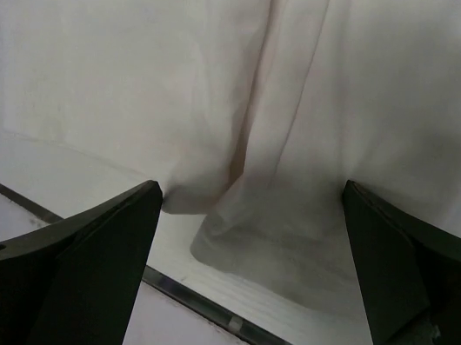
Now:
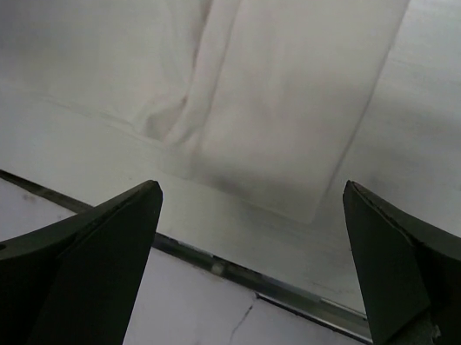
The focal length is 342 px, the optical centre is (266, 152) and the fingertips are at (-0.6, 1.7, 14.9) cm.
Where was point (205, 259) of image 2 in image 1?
[222, 315]
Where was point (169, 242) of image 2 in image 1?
[181, 286]
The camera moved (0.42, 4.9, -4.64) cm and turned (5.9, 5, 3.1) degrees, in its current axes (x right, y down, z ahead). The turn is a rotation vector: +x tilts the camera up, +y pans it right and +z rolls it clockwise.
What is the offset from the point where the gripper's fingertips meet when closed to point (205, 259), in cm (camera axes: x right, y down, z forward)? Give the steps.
In image 1: (222, 315)
Lens distortion: small
Without the rotation = (222, 315) rotated by (-5.9, -5, -3.1) degrees = (198, 367)
Shift in y = 367 - 259 = 108 px
Pixels from centre = 367 - 152 = 215 px
Depth = (focal length * move down - pixels from centre * move ahead) / shift = (342 * 4.9 - 215 * (-4.64)) / 108 = (1675.8 - (-997.6)) / 108 = 2673.4 / 108 = 24.8 cm
Right of the camera = (x - centre x) * depth / focal length = (205 - 266) * 24.8 / 342 = -4.4 cm
Down from the camera = (y - centre y) * depth / focal length = (259 - 152) * 24.8 / 342 = 7.8 cm
Offset = (right, down, depth) - fingertips = (-4.4, 7.8, 24.8) - (-0.6, 1.7, 14.9) = (-3.8, 6.1, 9.9) cm
If I closed now, would that point be between the fingertips? no
